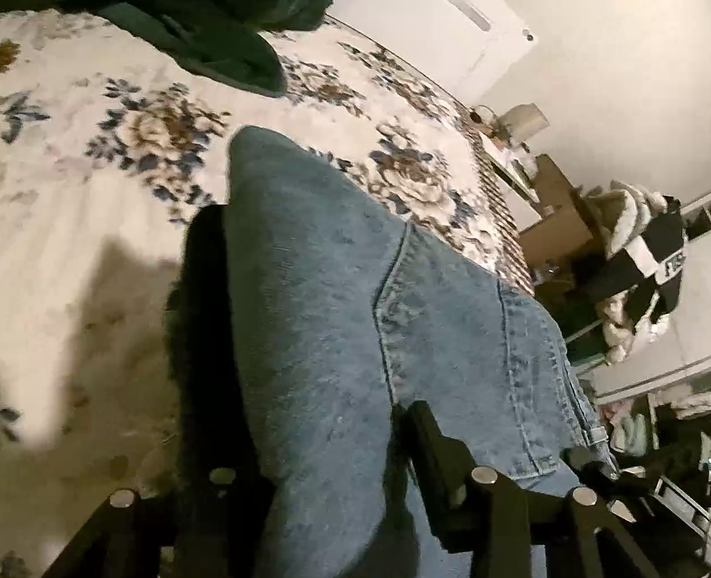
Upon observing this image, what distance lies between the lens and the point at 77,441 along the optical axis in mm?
179

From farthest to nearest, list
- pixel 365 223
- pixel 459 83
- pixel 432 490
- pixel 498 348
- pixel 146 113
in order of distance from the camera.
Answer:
pixel 459 83
pixel 146 113
pixel 498 348
pixel 365 223
pixel 432 490

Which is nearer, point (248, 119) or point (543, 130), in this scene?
point (248, 119)

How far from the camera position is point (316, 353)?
3.65 inches

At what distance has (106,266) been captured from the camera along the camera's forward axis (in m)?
0.250

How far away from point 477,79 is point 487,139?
264 millimetres

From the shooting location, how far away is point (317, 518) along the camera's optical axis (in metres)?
0.068

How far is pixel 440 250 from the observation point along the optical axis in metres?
0.177

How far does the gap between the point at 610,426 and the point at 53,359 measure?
9.646 feet

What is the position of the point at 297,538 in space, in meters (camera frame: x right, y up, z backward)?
(-0.013, -0.057, -0.063)

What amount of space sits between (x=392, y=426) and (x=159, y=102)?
1.535 feet

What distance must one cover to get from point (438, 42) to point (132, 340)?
1.359 m

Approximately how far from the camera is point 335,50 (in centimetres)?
75.2

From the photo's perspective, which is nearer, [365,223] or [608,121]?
[365,223]

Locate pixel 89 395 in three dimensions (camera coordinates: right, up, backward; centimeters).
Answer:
(-20.7, -7.8, -20.0)

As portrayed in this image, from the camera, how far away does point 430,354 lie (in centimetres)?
14.1

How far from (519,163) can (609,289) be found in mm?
734

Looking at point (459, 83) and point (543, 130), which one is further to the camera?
point (543, 130)

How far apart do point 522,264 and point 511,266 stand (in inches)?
3.53

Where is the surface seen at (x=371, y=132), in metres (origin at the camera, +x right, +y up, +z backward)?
(0.033, 0.312, -0.639)

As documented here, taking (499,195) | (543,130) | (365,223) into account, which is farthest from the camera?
(543,130)

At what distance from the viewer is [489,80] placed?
118.2 centimetres

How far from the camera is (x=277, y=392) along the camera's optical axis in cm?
8.4
